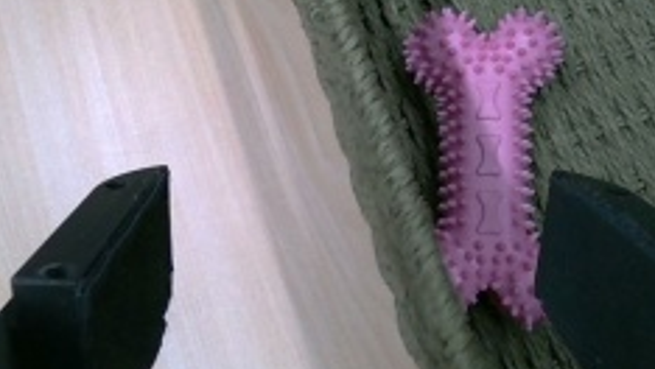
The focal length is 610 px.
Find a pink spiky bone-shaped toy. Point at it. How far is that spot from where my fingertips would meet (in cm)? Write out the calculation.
Where the fingertips would meet: pixel (343, 197), depth ≈ 11.2 cm
Pink spiky bone-shaped toy: pixel (485, 163), depth ≈ 21.6 cm
Forward = object depth - fingertip depth = 21.6 - 11.2 = 10.4 cm
Right of the fingertips ≈ 5.9 cm
Down from the fingertips ≈ -0.6 cm
Total distance = √(forward² + right² + down²) = √(10.4² + 5.9² + (-0.6)²) = 12.0 cm
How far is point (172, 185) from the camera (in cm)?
26.5
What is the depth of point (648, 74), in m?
0.243
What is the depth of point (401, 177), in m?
0.133
